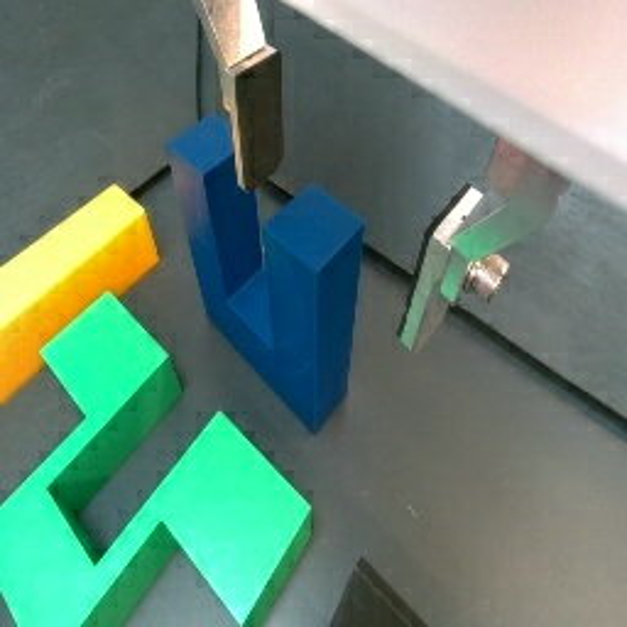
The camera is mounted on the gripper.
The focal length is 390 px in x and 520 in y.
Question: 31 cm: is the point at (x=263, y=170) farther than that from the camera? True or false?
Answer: False.

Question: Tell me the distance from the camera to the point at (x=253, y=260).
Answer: 23 cm.

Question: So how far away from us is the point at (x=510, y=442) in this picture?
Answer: 22 cm.

